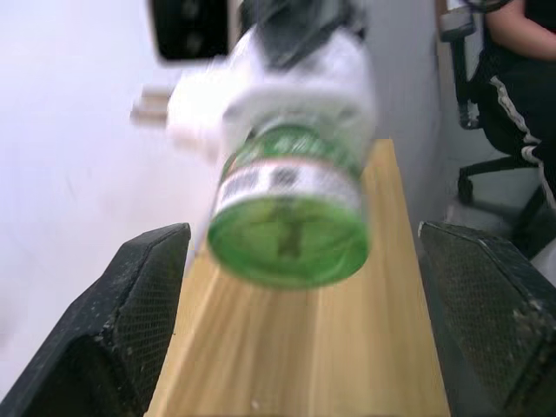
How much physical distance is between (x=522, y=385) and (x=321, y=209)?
54 millimetres

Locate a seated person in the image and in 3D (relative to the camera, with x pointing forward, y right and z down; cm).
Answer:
[521,78], at (92.1, 66.3, -34.7)

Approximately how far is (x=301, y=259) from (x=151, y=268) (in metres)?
0.048

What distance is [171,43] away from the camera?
0.606 feet

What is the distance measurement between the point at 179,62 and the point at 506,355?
19.3 cm

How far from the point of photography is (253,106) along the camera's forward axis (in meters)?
0.108

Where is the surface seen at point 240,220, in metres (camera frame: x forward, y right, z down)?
(0.095, -0.010, 0.004)

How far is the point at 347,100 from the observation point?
0.108 metres

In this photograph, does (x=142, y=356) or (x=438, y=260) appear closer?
(x=142, y=356)

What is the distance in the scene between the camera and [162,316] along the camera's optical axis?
78 millimetres

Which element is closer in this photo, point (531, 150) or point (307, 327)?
point (307, 327)

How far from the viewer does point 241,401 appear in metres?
0.304

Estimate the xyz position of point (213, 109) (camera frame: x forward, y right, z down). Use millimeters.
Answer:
(119, -22, -33)

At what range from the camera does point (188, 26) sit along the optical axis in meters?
0.182

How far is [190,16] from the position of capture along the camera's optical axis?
18.0 cm

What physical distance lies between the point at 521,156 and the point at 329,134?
110.1 cm

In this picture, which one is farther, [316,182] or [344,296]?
[344,296]

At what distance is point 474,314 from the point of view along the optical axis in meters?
0.076
